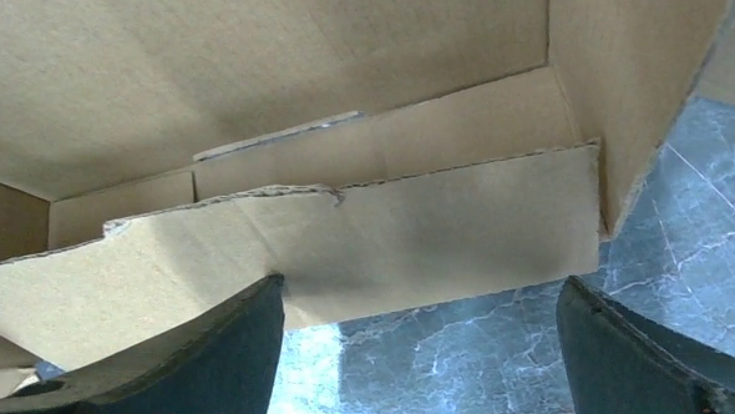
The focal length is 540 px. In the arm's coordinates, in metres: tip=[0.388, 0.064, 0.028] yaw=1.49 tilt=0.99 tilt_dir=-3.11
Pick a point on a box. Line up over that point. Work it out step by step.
Box: pixel (128, 59)
Where the gripper would land: (419, 286)
Offset right in the image ≈ -0.065 m
Offset up in the image ≈ 0.055 m
Image right, in the arm's axes = (cos(yaw), sin(yaw)) = (cos(1.49), sin(1.49)) = (0.081, 0.997)
Image up, in the arm's axes = (-sin(yaw), cos(yaw)) = (-0.997, 0.081)
Move = offset right × image right + offset up × image up = -0.065 × (0.081, 0.997) + 0.055 × (-0.997, 0.081) = (-0.060, -0.060) m
New position = tip + move = (0.388, 0.064) + (-0.060, -0.060) = (0.328, 0.004) m
Distance to move = √((-0.060)² + (-0.060)²) = 0.085 m
Lined up before moving (within 0.02 m)? 0.085 ≥ 0.02, so no
